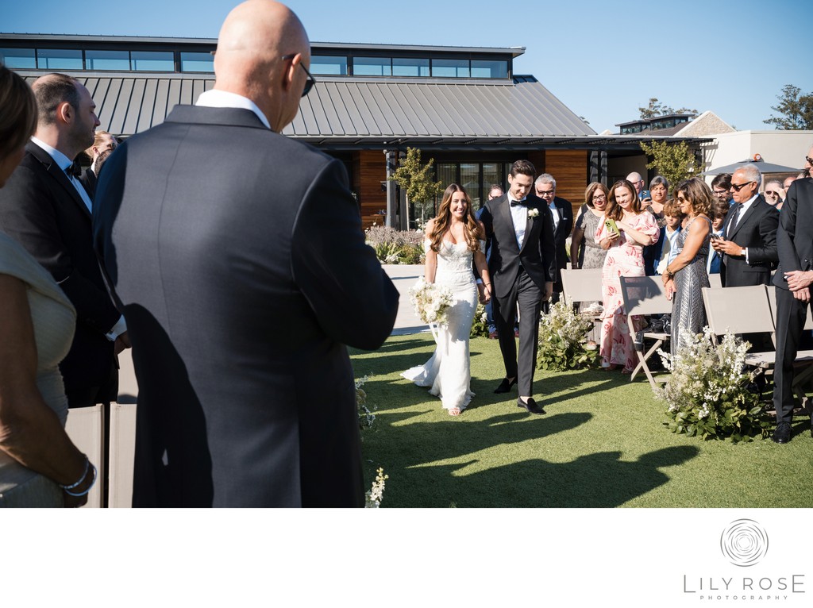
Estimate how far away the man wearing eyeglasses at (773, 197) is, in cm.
852.3
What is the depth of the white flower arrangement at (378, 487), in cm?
297.9
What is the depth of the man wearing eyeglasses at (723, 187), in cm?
803.9
